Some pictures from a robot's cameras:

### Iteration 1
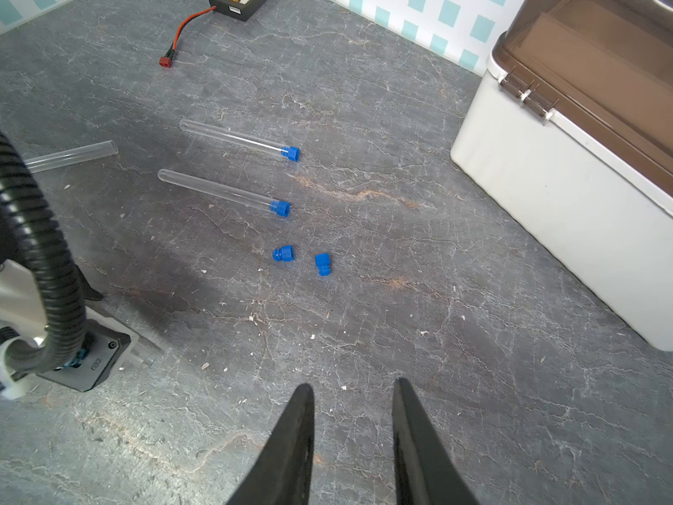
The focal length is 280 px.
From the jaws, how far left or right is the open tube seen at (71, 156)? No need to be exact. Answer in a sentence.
Laterally, the open tube seen at (71, 156) lies away from the gripper tips by 33cm to the left.

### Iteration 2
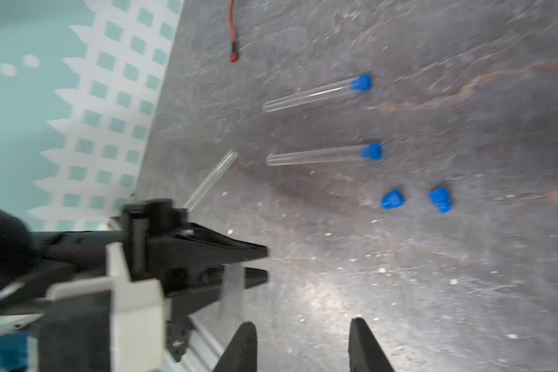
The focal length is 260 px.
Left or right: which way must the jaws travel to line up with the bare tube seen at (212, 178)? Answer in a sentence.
Measured against the claw, the bare tube seen at (212, 178) lies left.
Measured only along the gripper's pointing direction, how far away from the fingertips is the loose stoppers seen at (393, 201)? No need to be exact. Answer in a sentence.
Ignoring sideways offset, the loose stoppers seen at (393, 201) are ahead of the fingertips along the approach axis by 17cm.

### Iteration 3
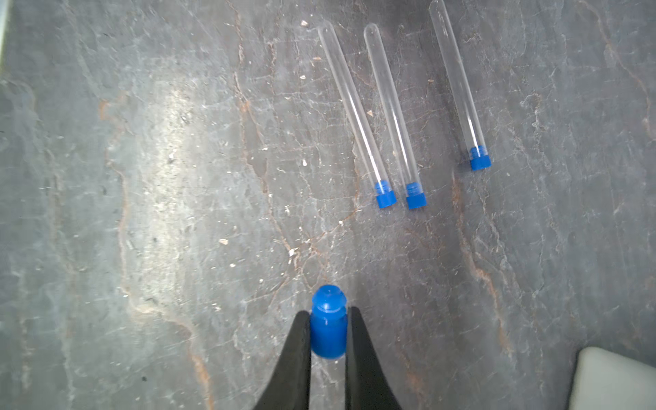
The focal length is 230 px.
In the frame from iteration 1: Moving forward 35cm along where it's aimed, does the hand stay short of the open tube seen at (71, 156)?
no
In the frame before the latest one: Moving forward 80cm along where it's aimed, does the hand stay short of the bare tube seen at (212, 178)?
no
